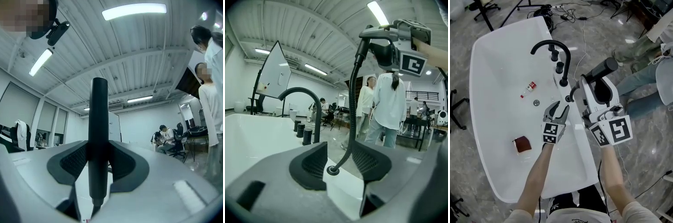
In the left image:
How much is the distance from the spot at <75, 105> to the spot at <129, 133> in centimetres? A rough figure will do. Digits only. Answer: 345
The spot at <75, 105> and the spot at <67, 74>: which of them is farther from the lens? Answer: spot at <75, 105>
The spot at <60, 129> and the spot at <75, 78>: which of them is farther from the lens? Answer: spot at <60, 129>
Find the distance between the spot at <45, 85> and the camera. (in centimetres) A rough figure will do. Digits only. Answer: 193
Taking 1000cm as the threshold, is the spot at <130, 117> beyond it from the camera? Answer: no
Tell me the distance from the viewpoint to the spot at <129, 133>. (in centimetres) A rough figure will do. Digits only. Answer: 381
